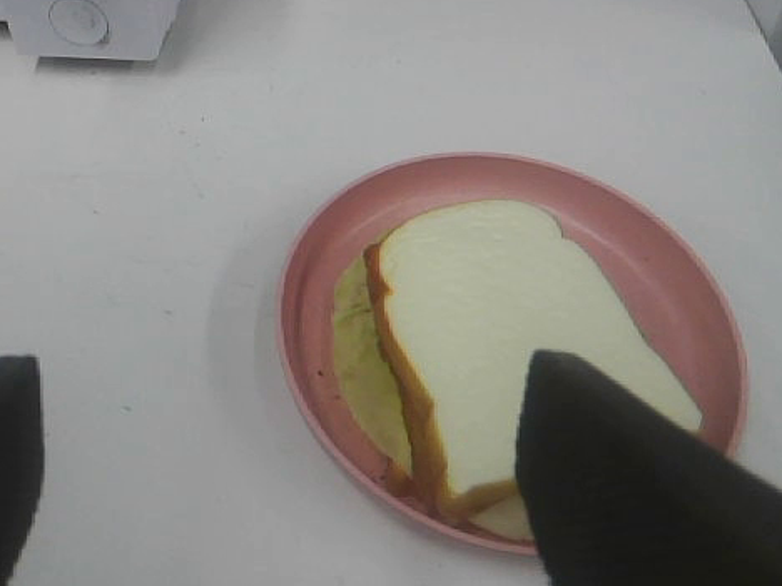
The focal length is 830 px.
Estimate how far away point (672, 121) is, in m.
0.512
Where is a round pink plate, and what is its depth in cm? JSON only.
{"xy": [669, 291], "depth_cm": 41.4}
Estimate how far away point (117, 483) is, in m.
0.366
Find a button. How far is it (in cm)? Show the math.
Pixel: (77, 20)
Opposite edges: (50, 21), (107, 21)
Size in the image = 107 − 50 = 57 px
True size ≈ 3.5 cm
Distance from the camera = focal length × true size ÷ size in the image = 830 × 3.5 ÷ 57 = 51.0 cm
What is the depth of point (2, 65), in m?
0.559
